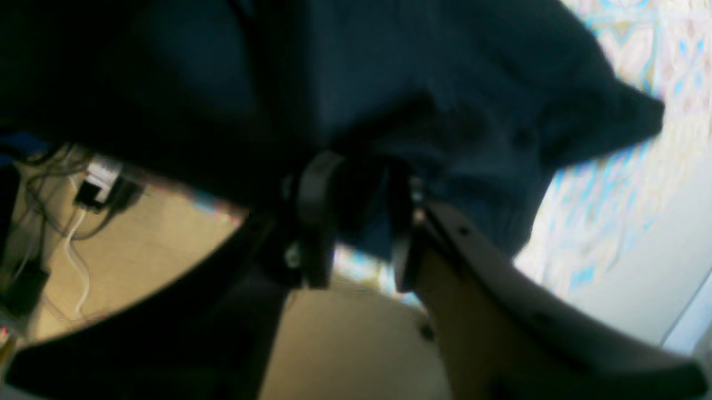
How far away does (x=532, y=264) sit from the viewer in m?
0.260

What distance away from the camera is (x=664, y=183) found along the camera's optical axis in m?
0.265

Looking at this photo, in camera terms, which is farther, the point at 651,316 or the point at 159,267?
the point at 159,267

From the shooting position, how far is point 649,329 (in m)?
0.359

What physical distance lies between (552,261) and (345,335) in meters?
1.003

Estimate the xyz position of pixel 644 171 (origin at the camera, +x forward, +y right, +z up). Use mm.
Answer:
(253, 242, 24)

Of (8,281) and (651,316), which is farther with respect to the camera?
(8,281)

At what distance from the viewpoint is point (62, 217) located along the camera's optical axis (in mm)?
794

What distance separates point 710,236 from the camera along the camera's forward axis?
0.321 metres

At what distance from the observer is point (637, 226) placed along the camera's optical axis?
0.278 meters

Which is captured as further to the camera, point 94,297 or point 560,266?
point 94,297

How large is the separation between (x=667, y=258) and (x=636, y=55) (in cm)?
23.1

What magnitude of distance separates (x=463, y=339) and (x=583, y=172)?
229 millimetres

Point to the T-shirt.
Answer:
[445, 100]

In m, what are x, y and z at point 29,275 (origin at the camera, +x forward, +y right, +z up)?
(0.823, -0.899, -0.206)

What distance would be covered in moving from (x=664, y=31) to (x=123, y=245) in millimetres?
1107

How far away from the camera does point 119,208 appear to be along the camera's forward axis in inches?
31.98

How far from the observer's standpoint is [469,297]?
0.068 metres
